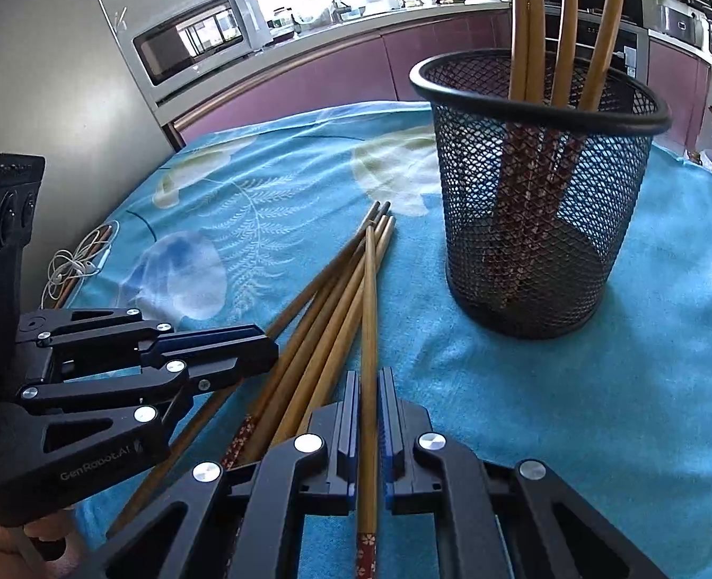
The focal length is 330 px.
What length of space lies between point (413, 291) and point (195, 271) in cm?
15.9

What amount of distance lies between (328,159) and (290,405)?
21.5cm

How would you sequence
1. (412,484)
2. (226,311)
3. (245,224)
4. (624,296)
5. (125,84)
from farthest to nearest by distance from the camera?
1. (125,84)
2. (245,224)
3. (226,311)
4. (624,296)
5. (412,484)

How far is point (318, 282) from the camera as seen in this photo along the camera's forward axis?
0.549 ft

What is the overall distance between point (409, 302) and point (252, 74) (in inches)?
29.56

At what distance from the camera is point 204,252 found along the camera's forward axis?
0.233 m

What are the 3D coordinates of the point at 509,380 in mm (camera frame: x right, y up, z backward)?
(61, -36, -116)

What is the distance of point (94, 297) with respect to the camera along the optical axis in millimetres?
252

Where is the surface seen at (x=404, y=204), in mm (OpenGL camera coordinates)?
(31, 55, -203)

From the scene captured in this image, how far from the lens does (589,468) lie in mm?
82

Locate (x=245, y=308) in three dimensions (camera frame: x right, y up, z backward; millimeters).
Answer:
(-64, -11, -181)

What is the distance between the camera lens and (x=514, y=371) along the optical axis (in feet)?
0.385

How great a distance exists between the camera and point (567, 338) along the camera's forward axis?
11.8 centimetres

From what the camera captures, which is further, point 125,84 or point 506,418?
point 125,84

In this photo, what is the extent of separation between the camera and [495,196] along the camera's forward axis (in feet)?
0.292

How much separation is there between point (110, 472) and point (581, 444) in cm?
16.0

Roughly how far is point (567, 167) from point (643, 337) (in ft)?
0.322

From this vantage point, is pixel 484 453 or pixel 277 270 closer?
pixel 484 453

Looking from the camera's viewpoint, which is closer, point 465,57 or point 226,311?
point 465,57

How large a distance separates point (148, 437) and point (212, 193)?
0.267m

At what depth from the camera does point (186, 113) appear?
1.837 feet

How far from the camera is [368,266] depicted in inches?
6.41

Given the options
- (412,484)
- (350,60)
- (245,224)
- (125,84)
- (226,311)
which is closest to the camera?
(412,484)
